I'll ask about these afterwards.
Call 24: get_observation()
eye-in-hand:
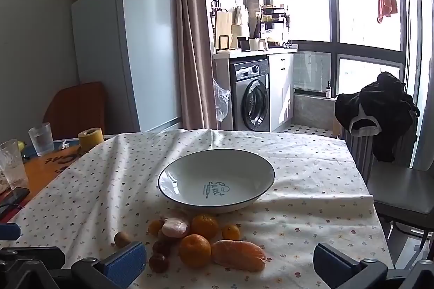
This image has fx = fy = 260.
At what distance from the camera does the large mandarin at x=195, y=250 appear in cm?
31.5 centimeters
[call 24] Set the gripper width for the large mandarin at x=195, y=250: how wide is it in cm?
4.2 centimeters
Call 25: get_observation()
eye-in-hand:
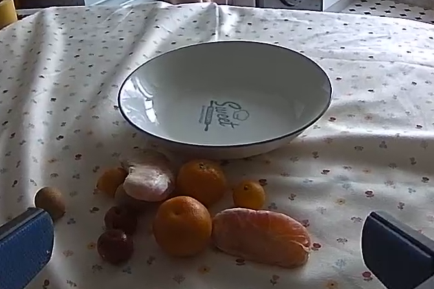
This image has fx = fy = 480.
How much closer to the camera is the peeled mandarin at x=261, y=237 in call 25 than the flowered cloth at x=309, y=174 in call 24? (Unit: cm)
18.6 centimeters
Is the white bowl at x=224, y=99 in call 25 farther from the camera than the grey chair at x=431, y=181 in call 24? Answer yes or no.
no
